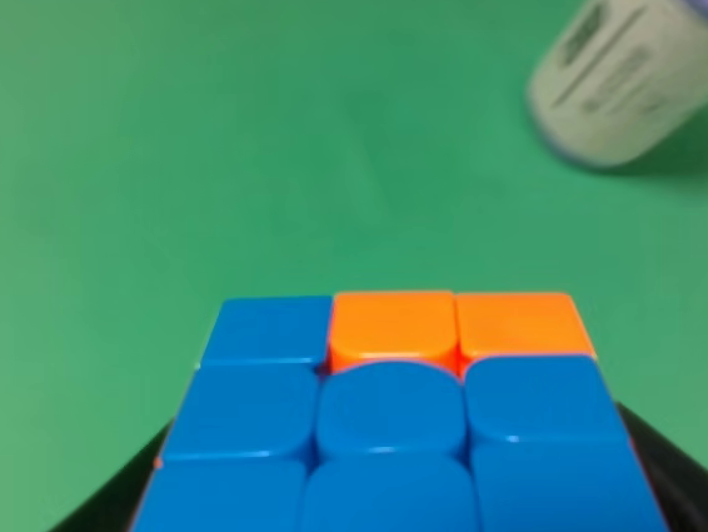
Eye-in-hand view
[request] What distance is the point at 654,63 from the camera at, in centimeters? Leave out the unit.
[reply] 28.9
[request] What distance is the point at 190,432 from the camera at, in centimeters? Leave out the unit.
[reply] 8.5
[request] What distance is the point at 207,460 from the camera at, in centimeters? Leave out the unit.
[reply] 8.1
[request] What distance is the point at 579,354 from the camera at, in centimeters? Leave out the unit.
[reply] 9.5
